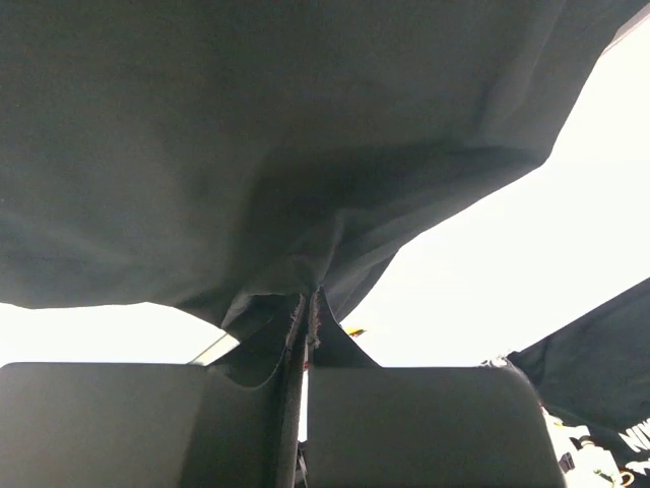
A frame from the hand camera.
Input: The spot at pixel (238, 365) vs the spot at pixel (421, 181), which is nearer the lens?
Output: the spot at pixel (238, 365)
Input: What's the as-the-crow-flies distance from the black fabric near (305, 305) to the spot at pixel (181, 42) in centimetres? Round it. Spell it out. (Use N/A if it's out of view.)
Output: nine centimetres
